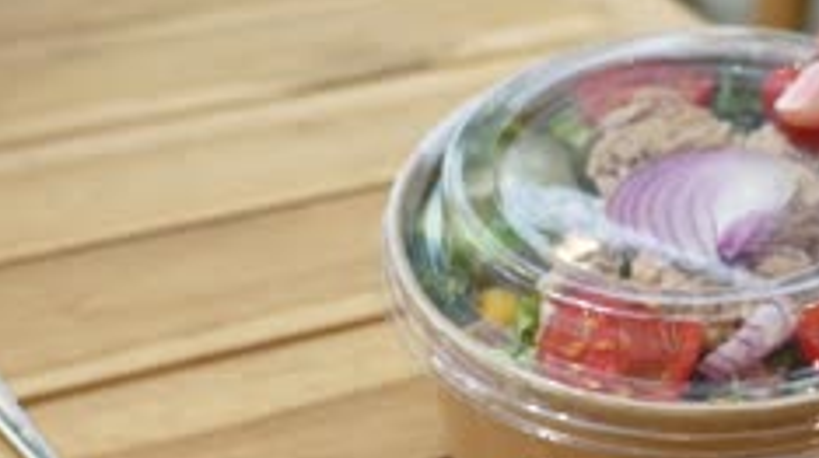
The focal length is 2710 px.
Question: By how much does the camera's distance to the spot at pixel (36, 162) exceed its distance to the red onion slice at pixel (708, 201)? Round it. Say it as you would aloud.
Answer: Fourteen centimetres.

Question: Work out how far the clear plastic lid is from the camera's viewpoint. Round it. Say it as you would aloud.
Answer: Sixty-six centimetres.

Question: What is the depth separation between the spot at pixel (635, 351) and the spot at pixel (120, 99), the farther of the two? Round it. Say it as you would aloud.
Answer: Twenty-two centimetres.

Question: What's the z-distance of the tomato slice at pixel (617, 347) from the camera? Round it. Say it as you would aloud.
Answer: Sixty-three centimetres.

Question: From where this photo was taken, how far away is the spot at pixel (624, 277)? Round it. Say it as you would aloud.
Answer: Sixty-five centimetres.

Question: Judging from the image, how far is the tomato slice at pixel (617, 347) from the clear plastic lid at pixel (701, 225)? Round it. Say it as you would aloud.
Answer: Five centimetres.

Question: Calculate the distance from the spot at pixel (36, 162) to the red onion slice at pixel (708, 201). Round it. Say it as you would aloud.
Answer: Twenty-five centimetres.

